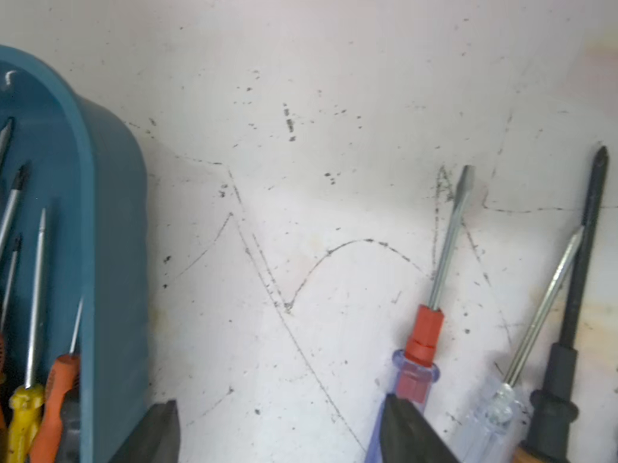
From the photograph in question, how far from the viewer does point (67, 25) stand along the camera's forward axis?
0.226 metres

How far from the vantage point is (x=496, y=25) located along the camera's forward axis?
0.624 ft

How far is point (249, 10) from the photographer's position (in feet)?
0.683

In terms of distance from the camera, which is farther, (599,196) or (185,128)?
(185,128)

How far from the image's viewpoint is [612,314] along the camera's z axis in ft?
0.604

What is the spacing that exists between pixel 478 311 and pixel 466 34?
0.398ft

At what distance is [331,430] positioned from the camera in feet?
0.663

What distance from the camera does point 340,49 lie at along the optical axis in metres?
0.201

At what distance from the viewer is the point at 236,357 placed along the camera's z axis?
20.9 centimetres

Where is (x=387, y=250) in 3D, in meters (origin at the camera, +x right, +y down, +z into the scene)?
(0.036, 0.008, 0.198)

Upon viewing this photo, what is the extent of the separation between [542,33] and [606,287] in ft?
0.355

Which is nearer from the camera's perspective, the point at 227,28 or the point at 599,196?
the point at 599,196

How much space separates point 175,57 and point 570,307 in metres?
0.223

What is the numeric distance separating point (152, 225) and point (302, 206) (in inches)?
3.36

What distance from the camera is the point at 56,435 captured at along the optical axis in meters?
0.194

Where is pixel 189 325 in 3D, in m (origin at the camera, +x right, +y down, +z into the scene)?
(-0.065, 0.046, 0.213)

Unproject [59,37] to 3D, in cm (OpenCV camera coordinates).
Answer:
(-15.5, -11.2, 22.7)

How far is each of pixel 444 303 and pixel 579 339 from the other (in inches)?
2.17

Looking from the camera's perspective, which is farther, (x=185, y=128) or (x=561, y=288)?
(x=185, y=128)

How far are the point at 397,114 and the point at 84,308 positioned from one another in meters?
0.157

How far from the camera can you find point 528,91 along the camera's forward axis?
0.617ft
